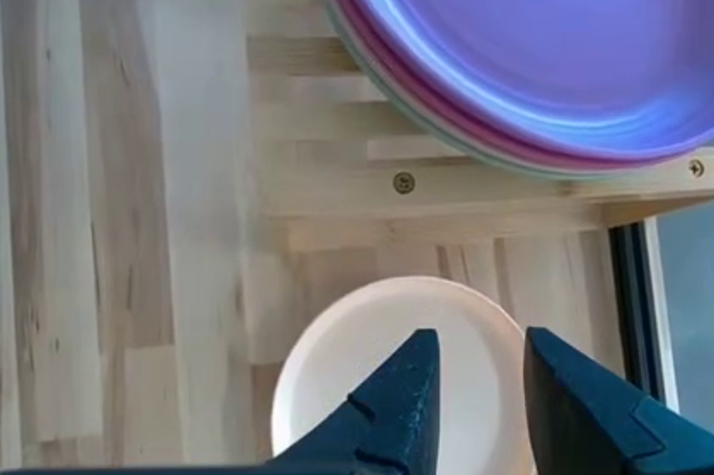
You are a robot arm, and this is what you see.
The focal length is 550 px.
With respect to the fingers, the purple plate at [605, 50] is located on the right.
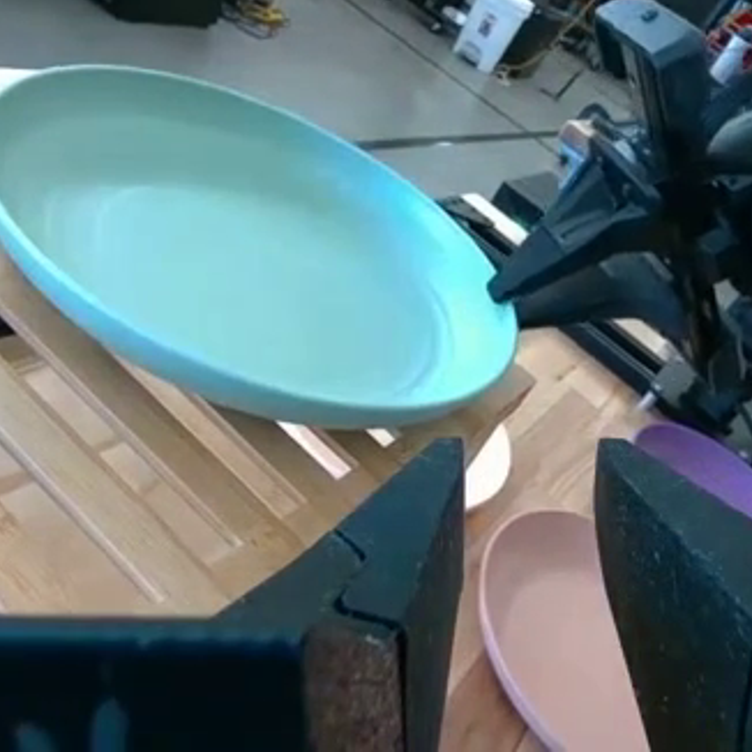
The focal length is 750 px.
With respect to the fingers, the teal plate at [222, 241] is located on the left.
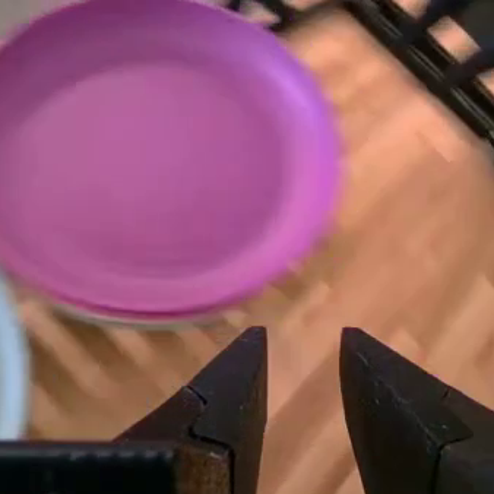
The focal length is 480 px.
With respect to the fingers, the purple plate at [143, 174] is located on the left.
